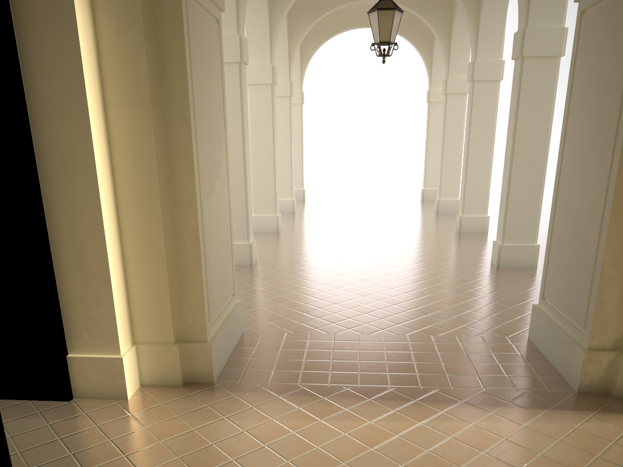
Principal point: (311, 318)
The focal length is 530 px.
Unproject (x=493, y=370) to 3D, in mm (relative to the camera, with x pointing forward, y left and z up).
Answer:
(5565, -1903, -539)

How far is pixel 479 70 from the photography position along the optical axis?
12.3 m

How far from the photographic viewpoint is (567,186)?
18.0 feet

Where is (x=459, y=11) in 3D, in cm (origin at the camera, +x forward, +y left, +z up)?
(1485, -411, 856)

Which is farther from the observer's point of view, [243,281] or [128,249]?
[243,281]

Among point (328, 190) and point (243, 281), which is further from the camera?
point (328, 190)

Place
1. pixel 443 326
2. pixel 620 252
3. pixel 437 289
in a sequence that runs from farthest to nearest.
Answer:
pixel 437 289 > pixel 443 326 > pixel 620 252

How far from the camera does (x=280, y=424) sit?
4536mm

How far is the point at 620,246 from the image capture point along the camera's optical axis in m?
4.64

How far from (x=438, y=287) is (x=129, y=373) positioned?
5348 mm

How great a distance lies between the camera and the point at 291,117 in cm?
1672

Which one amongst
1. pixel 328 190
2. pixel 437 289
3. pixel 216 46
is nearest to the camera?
pixel 216 46

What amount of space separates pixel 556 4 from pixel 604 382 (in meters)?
6.76

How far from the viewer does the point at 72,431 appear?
14.6 ft

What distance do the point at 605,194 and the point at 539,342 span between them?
1.97 m

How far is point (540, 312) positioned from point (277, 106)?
12882mm

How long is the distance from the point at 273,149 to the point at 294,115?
25.3 feet

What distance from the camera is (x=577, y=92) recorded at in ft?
17.3

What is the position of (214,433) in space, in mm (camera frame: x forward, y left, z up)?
(4401, 802, -954)

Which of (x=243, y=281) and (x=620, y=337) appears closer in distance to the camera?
(x=620, y=337)

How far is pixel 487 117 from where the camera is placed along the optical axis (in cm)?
1269

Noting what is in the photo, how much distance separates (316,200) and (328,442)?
17778 millimetres

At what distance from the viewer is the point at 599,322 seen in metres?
4.88
